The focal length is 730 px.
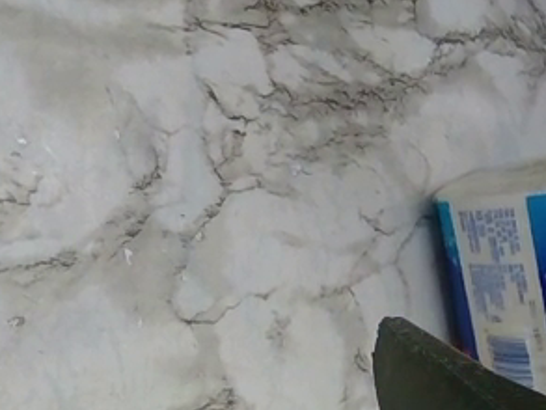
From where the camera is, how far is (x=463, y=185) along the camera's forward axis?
0.408 m

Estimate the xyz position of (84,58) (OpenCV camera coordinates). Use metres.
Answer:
(-0.070, -0.054, 0.268)

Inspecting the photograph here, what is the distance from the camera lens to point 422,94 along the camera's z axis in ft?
1.393

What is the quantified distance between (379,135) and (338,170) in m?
0.040

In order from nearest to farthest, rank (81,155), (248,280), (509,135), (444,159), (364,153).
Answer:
(81,155) → (248,280) → (364,153) → (444,159) → (509,135)

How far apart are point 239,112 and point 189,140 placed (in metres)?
0.032

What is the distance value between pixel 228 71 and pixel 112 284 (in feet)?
0.357

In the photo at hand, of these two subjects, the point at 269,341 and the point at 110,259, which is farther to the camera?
the point at 269,341

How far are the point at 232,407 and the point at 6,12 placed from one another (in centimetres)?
17.9

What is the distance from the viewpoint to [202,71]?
1.013 feet

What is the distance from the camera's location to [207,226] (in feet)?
0.996

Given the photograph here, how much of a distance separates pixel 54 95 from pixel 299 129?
12.8 cm

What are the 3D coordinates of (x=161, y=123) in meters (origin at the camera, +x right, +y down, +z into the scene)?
(-0.045, -0.032, 0.291)

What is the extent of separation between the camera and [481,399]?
0.098 meters

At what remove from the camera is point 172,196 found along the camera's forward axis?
29.2 cm

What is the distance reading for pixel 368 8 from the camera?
395mm

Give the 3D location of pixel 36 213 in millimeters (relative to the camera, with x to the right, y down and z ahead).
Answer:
(-83, 3, 249)

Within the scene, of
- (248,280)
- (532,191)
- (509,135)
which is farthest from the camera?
(509,135)

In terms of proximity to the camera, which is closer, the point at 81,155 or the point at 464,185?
the point at 81,155

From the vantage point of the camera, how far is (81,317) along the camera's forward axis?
0.257 metres

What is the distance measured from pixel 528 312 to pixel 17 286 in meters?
0.249

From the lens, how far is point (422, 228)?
0.414m

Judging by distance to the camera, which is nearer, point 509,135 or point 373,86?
point 373,86
